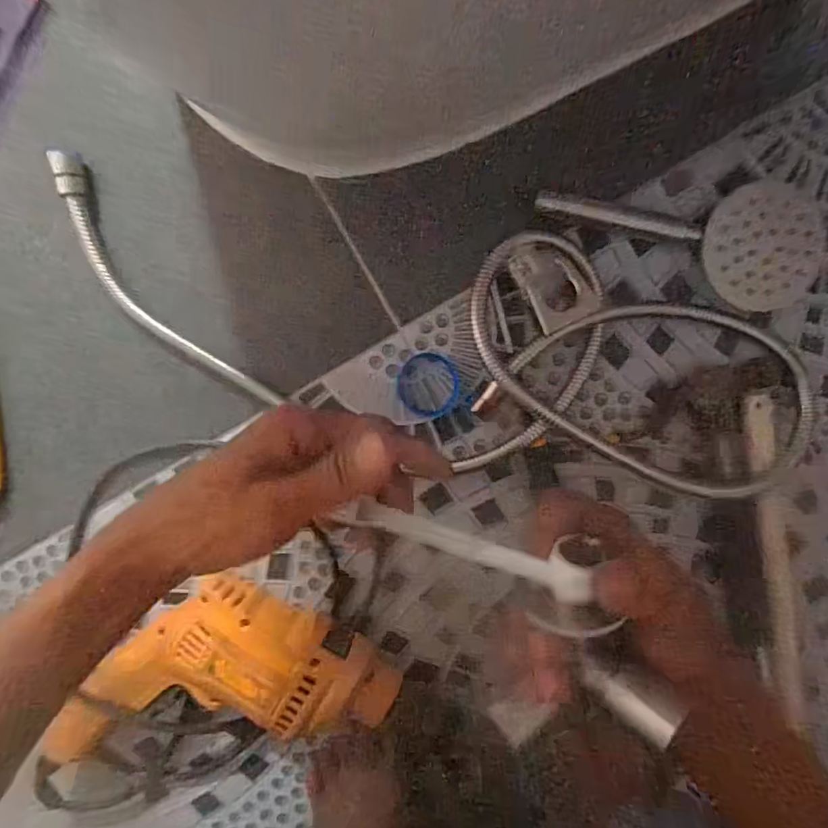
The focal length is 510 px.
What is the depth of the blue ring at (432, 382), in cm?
40.9
